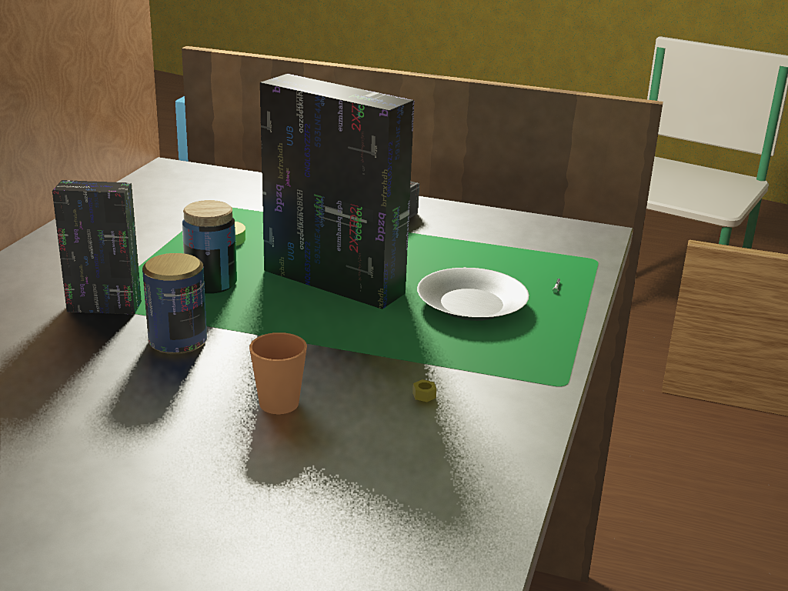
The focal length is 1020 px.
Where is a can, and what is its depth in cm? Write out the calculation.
Position in the image: (175, 303)
Endpoints: (172, 253), (177, 353)
Size in pixels = √((177 − 172)² + (353 − 253)²) = 100 px
Actual size ≈ 12.5 cm
Distance = focal length × actual size ÷ size in pixels = 1020 × 12.5 ÷ 100 = 127.5 cm
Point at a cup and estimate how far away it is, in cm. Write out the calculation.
Position in the image: (278, 373)
Endpoints: (278, 332), (278, 413)
Size in pixels = 413 − 332 = 81 px
Actual size ≈ 9.3 cm
Distance = focal length × actual size ÷ size in pixels = 1020 × 9.3 ÷ 81 = 117.1 cm
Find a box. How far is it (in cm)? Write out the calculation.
Position in the image: (98, 246)
Endpoints: (91, 181), (102, 312)
Size in pixels = √((102 − 91)² + (312 − 181)²) = 131 px
Actual size ≈ 17.9 cm
Distance = focal length × actual size ÷ size in pixels = 1020 × 17.9 ÷ 131 = 139.4 cm
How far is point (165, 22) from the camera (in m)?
5.78
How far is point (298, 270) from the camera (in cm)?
147.5
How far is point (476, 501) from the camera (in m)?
1.04
